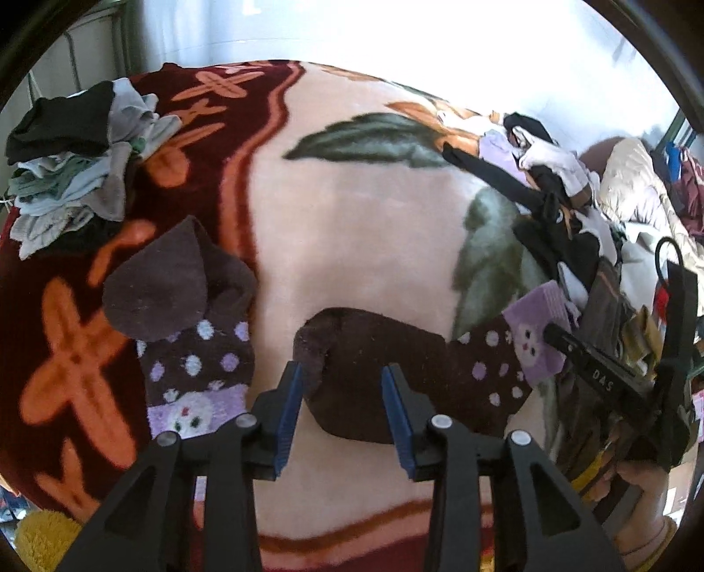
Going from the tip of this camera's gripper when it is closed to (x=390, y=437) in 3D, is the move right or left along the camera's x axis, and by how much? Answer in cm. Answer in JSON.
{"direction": "right", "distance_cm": 3.2}

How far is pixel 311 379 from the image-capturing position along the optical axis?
6.32 inches

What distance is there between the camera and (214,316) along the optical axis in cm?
16.4

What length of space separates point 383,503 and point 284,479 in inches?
2.83

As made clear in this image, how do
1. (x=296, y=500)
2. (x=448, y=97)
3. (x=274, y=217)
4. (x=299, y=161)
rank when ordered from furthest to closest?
1. (x=448, y=97)
2. (x=299, y=161)
3. (x=274, y=217)
4. (x=296, y=500)

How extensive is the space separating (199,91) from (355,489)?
1.898 ft

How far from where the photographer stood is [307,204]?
21.7 cm

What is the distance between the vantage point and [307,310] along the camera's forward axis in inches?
7.43

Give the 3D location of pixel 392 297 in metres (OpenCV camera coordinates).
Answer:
(0.038, -0.002, 0.202)

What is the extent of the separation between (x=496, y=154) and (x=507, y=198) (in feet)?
0.519

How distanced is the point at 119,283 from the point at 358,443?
199 millimetres

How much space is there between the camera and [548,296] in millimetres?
188

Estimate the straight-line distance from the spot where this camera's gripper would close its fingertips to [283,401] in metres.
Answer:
0.046

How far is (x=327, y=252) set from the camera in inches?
8.05

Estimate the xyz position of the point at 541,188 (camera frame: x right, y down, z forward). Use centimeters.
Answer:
(34.8, -19.6, 34.5)

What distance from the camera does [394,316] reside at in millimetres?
198

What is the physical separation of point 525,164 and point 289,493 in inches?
22.40

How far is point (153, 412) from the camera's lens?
135 mm

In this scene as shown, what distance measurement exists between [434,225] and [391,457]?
7.84 inches

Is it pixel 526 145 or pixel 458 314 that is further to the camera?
pixel 526 145

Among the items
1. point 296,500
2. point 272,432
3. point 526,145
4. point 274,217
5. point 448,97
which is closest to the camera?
point 272,432

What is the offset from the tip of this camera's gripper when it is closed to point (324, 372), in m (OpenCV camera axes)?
(-0.011, 0.010, 0.030)

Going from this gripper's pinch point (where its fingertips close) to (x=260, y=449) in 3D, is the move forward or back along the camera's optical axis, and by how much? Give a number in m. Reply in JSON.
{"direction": "back", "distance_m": 0.061}

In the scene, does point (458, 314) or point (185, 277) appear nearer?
point (185, 277)

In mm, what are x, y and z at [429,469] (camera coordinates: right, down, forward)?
(26, 50, 65)

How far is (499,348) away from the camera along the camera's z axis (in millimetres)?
198
